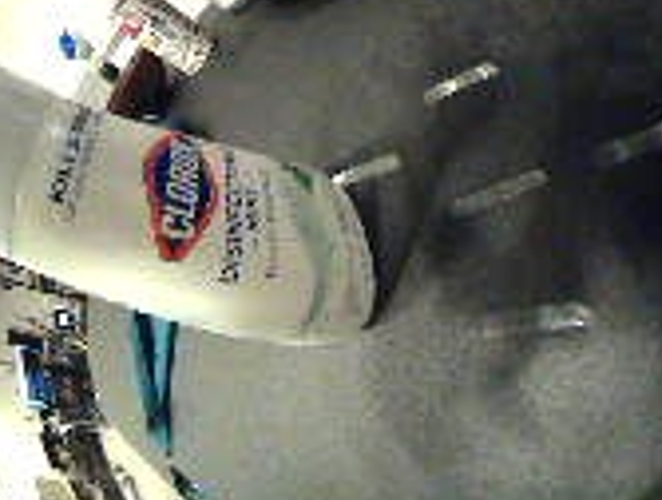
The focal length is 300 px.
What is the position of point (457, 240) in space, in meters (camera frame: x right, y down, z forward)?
(0.063, -0.003, 0.142)

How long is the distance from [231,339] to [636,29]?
1.162ft

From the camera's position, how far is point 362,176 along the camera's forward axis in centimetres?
18.4

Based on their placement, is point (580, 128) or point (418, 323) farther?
point (418, 323)

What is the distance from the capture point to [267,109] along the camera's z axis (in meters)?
0.268

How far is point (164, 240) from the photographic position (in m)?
0.085

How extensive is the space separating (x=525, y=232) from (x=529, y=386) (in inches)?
2.86

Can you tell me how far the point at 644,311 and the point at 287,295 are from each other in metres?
0.147

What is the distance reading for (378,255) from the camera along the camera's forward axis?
0.172 meters

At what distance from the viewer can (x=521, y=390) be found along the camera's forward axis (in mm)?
118

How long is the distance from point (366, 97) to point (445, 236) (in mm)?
116

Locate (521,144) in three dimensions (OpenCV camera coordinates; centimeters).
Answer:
(9.4, -4.8, 12.1)

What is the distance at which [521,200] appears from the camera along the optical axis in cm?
12.1

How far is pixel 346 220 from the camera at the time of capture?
0.165m

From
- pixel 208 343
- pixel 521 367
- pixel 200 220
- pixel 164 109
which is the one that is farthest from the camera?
pixel 164 109

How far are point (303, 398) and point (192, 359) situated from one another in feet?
0.494

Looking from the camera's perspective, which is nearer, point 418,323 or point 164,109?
point 418,323

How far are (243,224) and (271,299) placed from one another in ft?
0.097

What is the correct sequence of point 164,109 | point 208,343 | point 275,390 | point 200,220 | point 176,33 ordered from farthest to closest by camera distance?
1. point 164,109
2. point 176,33
3. point 208,343
4. point 275,390
5. point 200,220

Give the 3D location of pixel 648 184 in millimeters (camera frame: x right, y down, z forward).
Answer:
(136, -16, 81)

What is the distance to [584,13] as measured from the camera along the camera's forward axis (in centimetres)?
9.0

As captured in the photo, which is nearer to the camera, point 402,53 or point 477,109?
point 477,109

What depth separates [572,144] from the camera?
0.104 meters
